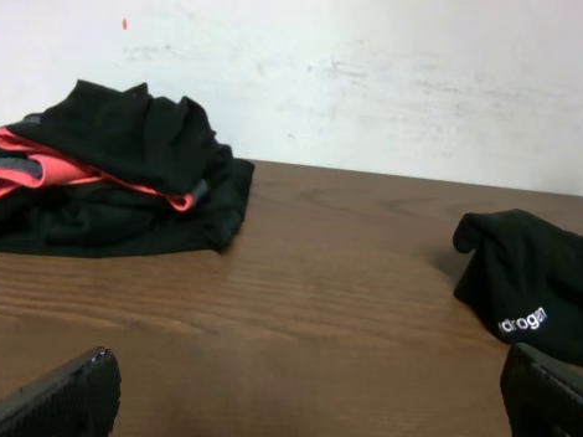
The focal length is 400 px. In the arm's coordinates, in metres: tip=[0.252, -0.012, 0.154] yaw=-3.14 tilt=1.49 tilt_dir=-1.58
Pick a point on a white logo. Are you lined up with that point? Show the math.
White logo: pixel (525, 323)
Where the gripper would land, going straight down: below the picture
Error right in the picture ≈ 0.209 m
Error up in the picture ≈ 0.182 m
Picture right, in the arm's axes = (cos(yaw), sin(yaw)) = (cos(-3.14), sin(-3.14)) = (-1.000, -0.002)
Picture up, in the arm's axes = (-sin(yaw), cos(yaw)) = (0.002, -1.000)
Move = error right * picture right + error up * picture up = 0.209 * (-1.000, -0.002) + 0.182 * (0.002, -1.000) = (-0.209, -0.182) m
Target = tip + move = (0.252, -0.012) + (-0.209, -0.182) = (0.043, -0.194) m
Distance to move = sqrt((-0.209)^2 + (-0.182)^2) = 0.277 m
Lined up (within 0.02 m)? 0.277 >= 0.02, so no
